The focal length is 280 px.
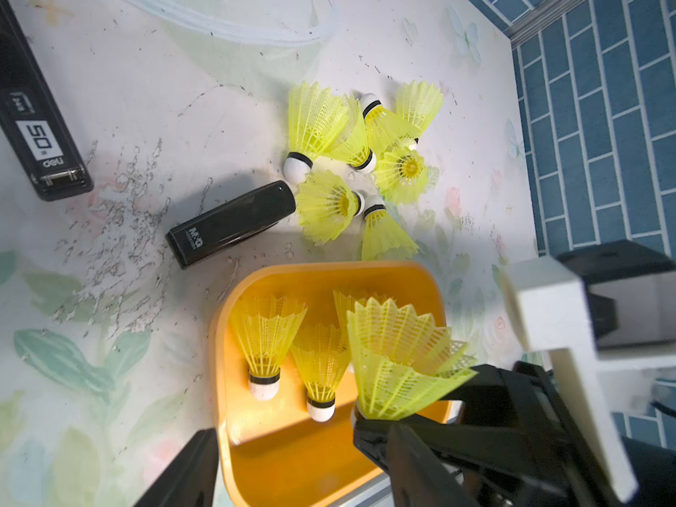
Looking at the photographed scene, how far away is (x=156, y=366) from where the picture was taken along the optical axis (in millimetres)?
195

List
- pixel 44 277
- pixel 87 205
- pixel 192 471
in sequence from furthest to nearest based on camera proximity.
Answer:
1. pixel 87 205
2. pixel 44 277
3. pixel 192 471

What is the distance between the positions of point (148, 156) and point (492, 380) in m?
0.288

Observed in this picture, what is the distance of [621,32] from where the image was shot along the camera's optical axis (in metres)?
0.616

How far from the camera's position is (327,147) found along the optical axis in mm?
292

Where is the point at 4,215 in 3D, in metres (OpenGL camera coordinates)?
(-0.211, 0.024, -0.155)

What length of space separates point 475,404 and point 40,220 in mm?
304

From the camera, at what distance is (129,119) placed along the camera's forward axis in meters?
0.209

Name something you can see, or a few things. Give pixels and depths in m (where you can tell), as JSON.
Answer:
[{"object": "storage box", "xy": [220, 351], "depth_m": 0.166}, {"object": "shuttlecock", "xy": [397, 359]}]

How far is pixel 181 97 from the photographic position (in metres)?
0.238

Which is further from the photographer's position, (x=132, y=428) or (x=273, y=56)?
(x=273, y=56)

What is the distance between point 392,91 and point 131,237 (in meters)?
0.386

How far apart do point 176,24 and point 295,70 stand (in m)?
0.122

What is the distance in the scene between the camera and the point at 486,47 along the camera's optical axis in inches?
25.94

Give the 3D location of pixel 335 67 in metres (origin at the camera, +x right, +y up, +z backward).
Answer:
(-0.007, 0.213, -0.365)

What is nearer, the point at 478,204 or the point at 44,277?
the point at 44,277

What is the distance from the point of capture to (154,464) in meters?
0.184

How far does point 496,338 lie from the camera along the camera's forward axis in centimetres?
51.9
